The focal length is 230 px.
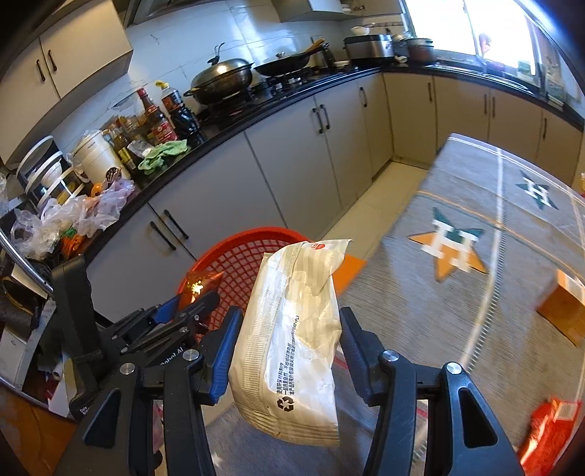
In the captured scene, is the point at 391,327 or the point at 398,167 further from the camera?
the point at 398,167

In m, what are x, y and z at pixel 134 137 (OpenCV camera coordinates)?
(-0.600, -0.445, 0.630)

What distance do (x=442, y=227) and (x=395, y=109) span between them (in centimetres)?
146.3

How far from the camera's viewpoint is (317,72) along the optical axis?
1200 millimetres

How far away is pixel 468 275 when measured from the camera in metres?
0.18

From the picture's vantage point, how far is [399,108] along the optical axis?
3.798ft

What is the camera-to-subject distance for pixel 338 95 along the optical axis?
886 mm

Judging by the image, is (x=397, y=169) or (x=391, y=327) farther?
(x=397, y=169)

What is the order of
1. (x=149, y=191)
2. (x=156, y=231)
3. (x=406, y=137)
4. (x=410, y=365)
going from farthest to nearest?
(x=406, y=137) > (x=156, y=231) > (x=149, y=191) > (x=410, y=365)

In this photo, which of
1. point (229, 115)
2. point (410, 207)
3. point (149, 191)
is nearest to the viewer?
point (410, 207)

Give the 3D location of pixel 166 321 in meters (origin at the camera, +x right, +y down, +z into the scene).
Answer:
(-0.129, 0.073, 0.204)

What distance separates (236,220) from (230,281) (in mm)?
496

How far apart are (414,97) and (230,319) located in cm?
161.2

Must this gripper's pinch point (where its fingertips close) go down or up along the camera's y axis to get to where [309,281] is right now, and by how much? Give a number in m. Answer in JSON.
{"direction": "up", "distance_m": 0.021}

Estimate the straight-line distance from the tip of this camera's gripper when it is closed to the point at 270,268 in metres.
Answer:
0.03

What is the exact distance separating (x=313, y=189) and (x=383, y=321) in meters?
0.93

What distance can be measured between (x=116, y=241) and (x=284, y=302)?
0.65 m

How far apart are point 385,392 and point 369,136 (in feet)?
4.73

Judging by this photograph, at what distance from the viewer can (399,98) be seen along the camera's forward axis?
43.30 inches

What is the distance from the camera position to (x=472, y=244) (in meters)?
0.20

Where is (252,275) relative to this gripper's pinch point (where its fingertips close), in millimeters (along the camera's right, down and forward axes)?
(-60, 0, 234)

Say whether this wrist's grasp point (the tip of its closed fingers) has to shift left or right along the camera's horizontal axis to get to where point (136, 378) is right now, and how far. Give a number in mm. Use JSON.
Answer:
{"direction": "left", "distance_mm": 56}

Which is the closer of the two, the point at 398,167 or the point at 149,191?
the point at 149,191

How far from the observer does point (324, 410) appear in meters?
0.07

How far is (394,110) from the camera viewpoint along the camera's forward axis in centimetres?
119.3

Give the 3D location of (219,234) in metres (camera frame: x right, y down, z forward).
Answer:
(-0.247, -0.064, 0.779)

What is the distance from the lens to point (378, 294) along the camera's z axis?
200 millimetres
